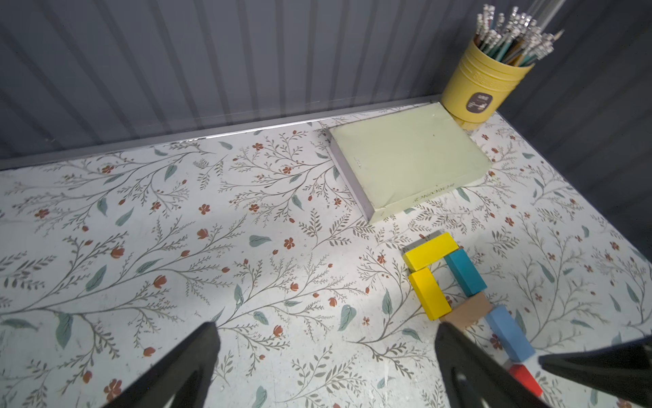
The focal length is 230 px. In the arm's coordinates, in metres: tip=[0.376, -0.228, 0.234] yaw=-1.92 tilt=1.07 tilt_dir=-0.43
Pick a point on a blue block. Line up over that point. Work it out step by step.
Blue block: at (517, 346)
Spot straight below the gripper: (299, 357)
Offset right in the image ≈ 0.282 m
Offset up in the image ≈ 0.010 m
Image right, in the arm's axes = (cos(yaw), sin(yaw)) = (cos(-1.92), sin(-1.92)) = (-0.342, -0.940)
Image up, in the arm's axes = (-sin(yaw), cos(yaw)) = (0.940, -0.342)
Move = offset right × image right + offset up × image up = 0.282 × (-0.342, -0.940) + 0.010 × (0.940, -0.342) = (-0.087, -0.268) m
Goal = tip + move = (0.376, -0.228) + (-0.087, -0.268) = (0.289, -0.496) m
Distance to move = √((-0.087)² + (-0.268)²) = 0.282 m
Already lined up (within 0.02 m)? 0.282 ≥ 0.02, so no
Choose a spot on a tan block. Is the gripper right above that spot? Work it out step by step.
Tan block: at (474, 309)
Spot straight below the gripper: (299, 357)
Offset right in the image ≈ 0.236 m
Offset up in the image ≈ 0.051 m
Image right, in the arm's axes = (cos(yaw), sin(yaw)) = (cos(-1.92), sin(-1.92)) = (-0.342, -0.940)
Image up, in the arm's axes = (-sin(yaw), cos(yaw)) = (0.940, -0.342)
Move = offset right × image right + offset up × image up = 0.236 × (-0.342, -0.940) + 0.051 × (0.940, -0.342) = (-0.033, -0.239) m
Goal = tip + move = (0.376, -0.228) + (-0.033, -0.239) = (0.343, -0.467) m
Distance to move = √((-0.033)² + (-0.239)²) = 0.241 m
Lined up (within 0.02 m)? 0.241 ≥ 0.02, so no
